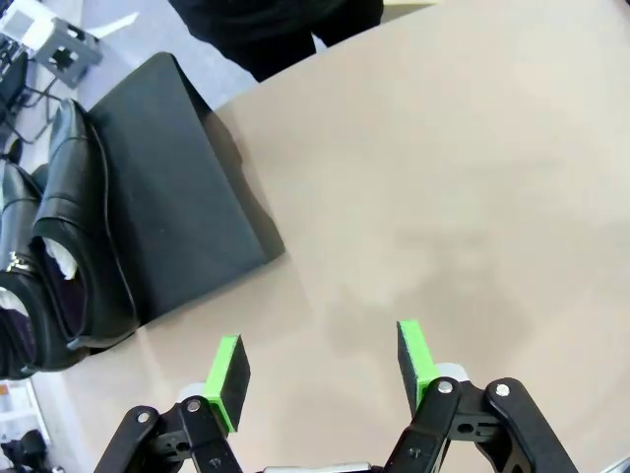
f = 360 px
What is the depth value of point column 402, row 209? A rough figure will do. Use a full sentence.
In this image, the depth of point column 402, row 209 is roughly 35 centimeters.
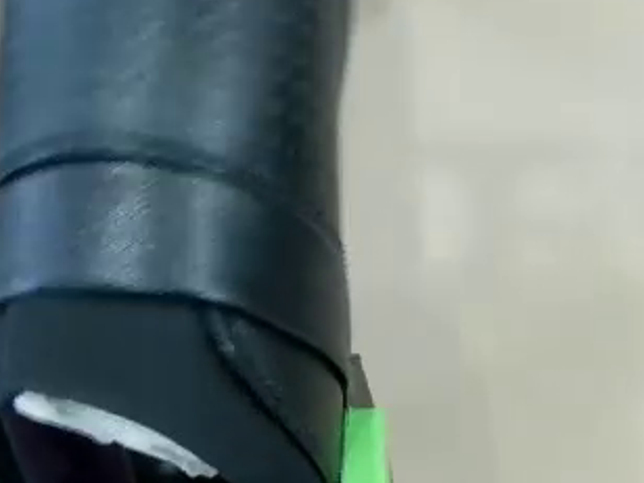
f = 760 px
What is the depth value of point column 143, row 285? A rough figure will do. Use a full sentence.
In this image, the depth of point column 143, row 285 is roughly 10 centimeters.
